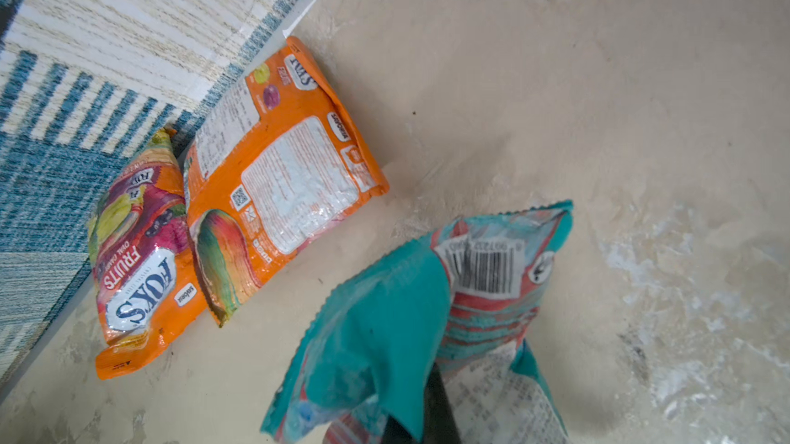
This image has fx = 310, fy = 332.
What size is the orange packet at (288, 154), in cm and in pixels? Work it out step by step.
Actual size ≈ 13.4 cm
Edges: (191, 233), (345, 108)
Apparent size = √((345 − 191)² + (233 − 108)²) = 198 px
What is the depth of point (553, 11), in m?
0.168
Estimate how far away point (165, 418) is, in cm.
26.6
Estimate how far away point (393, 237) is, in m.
0.195
